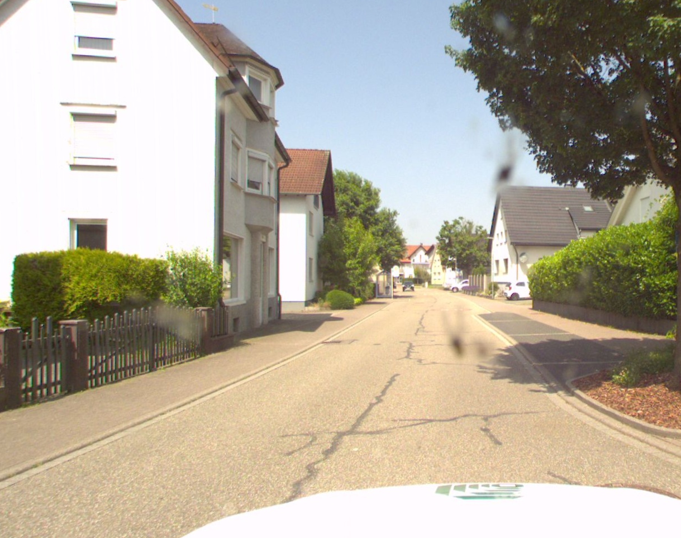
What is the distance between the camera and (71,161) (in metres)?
14.5

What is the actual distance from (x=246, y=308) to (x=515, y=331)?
26.8 feet

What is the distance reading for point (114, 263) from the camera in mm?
12393

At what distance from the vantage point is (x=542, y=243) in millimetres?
40752

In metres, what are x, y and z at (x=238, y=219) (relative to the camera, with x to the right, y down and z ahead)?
(-2.65, -1.39, 16.67)

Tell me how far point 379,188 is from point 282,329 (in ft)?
121

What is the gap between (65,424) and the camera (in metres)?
6.89

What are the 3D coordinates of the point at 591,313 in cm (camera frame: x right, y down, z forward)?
(945, 164, 1876)

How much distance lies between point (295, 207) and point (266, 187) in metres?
13.2

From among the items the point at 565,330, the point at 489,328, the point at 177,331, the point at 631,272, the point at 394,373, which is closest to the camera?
the point at 394,373

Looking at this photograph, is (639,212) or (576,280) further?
(639,212)

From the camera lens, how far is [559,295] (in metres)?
21.8

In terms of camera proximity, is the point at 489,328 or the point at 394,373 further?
the point at 489,328

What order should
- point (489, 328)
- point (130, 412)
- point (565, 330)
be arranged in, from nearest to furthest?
point (130, 412), point (565, 330), point (489, 328)

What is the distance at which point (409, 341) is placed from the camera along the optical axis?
576 inches

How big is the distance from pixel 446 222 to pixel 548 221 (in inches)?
1410

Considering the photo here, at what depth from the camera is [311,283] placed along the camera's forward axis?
33812mm

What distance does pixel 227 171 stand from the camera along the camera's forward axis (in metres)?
15.4

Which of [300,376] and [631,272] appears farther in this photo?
[631,272]

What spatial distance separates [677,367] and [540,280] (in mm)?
19110

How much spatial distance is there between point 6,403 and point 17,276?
7.80m

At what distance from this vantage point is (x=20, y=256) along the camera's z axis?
12750mm

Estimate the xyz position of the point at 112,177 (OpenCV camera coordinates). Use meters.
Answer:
(-5.02, -2.09, 14.37)
